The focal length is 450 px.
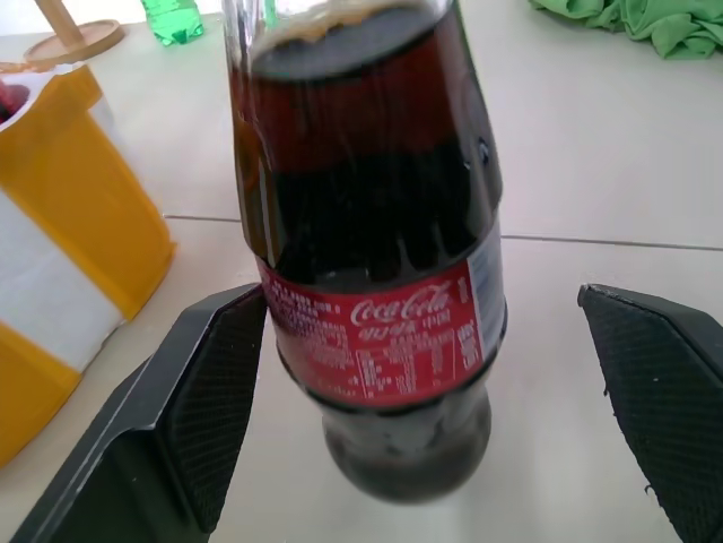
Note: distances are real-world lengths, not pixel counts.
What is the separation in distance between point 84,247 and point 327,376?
0.168 meters

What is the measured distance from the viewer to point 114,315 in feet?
0.737

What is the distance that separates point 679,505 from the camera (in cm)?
6.8

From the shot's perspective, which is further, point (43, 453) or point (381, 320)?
point (43, 453)

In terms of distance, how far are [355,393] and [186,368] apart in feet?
0.113

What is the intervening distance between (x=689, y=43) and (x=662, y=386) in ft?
1.150

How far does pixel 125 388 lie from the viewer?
63 mm

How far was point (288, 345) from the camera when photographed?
9.1 centimetres

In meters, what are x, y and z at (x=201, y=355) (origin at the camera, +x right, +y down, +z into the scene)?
(-0.023, 0.013, 0.068)

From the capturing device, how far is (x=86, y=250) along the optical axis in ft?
0.670

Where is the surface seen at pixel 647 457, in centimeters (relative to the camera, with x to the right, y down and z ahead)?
(5.0, 3.2, 7.6)

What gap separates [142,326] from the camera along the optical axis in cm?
23.6

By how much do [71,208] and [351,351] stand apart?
6.84 inches

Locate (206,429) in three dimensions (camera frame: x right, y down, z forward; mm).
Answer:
(-23, 24, 67)

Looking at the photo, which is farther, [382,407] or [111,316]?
[111,316]

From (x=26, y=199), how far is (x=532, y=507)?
0.214m

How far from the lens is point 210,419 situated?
0.223 ft

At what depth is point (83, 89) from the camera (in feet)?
0.646

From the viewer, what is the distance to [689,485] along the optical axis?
66 mm

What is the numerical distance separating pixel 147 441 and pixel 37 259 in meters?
0.166

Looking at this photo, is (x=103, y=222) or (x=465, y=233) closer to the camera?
(x=465, y=233)
